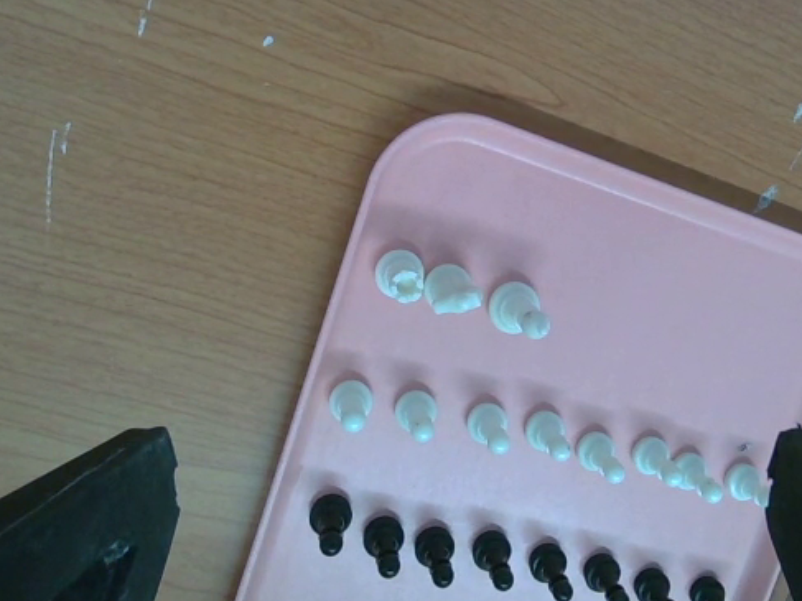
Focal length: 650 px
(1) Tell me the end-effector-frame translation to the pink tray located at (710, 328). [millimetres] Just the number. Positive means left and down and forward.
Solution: [-100, 76, 156]
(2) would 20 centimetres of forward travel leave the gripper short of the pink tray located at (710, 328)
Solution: No.
